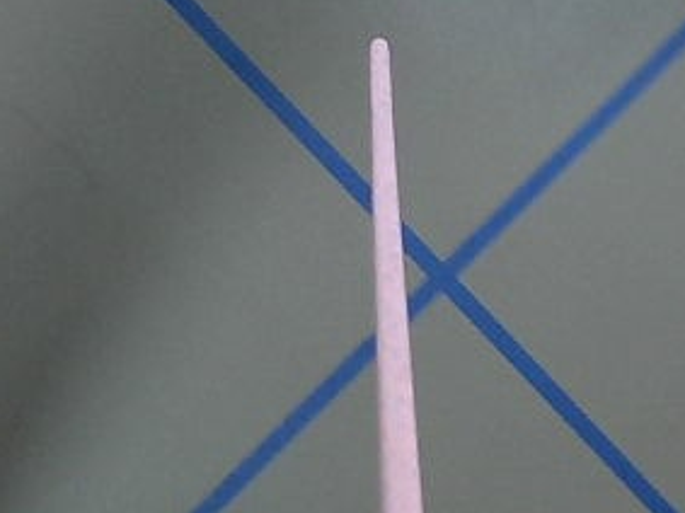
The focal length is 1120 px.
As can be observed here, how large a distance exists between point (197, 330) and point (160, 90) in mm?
118

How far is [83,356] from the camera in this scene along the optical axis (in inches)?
21.29

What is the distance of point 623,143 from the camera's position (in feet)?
1.881

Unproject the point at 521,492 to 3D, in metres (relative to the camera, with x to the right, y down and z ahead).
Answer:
(0.090, 0.119, 0.573)

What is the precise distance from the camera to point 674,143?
577mm

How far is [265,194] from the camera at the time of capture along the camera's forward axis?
550 mm

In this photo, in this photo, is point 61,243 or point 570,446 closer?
point 61,243

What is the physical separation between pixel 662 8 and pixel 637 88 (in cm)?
4.3

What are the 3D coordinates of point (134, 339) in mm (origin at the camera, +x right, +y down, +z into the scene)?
(-101, 40, 544)

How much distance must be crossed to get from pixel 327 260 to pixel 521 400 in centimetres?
12.2

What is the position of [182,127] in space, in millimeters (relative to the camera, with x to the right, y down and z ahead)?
(-78, -63, 543)

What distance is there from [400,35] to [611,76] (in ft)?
0.364

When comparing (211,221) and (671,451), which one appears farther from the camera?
(671,451)

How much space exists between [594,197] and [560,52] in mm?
76

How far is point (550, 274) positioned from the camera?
1.873ft

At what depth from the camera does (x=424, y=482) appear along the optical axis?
56.6cm

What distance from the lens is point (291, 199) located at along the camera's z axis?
55.2 cm

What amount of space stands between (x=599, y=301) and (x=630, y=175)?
6.6cm

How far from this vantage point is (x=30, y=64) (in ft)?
1.746

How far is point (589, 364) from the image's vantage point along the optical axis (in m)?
0.575
